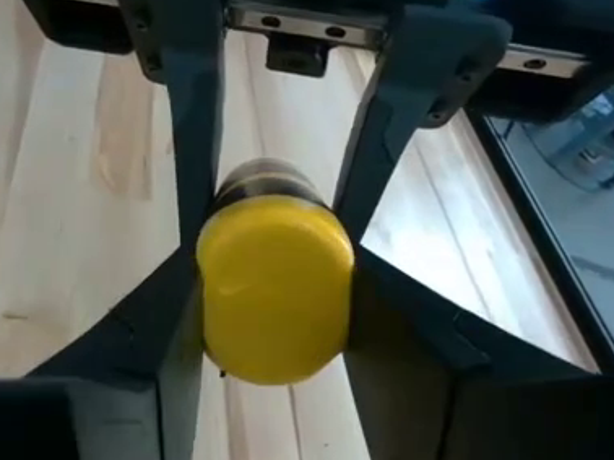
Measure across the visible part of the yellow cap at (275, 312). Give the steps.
Actual size ~ 3.4 cm
Edge pixels: (275, 195), (275, 382)
Apparent size = 382 - 195 = 187 px
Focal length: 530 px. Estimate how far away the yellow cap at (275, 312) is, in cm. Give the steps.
Depth = focal length * actual size / apparent size = 530 * 3.4 / 187 = 9.6 cm
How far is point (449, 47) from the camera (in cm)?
13.7
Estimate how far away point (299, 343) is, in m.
0.096
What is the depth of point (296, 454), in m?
0.293
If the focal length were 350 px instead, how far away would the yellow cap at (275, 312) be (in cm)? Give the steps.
Depth = focal length * actual size / apparent size = 350 * 3.4 / 187 = 6.4 cm
